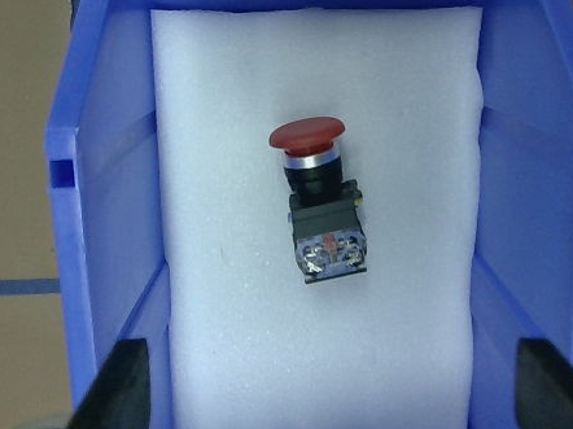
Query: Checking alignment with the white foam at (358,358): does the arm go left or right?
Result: right
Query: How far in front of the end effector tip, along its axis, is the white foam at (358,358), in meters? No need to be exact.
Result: 0.17 m
